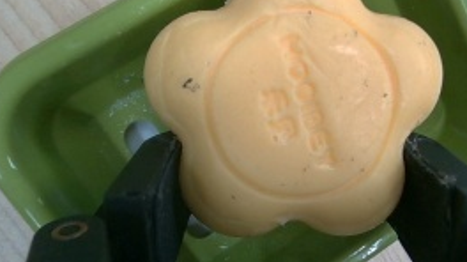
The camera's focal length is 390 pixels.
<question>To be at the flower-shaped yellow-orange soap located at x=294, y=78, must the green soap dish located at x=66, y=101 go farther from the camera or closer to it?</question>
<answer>closer</answer>
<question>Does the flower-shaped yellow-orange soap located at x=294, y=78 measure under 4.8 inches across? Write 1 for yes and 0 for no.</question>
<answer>1</answer>
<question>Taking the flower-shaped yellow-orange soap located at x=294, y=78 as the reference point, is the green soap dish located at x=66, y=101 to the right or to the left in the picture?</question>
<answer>left</answer>
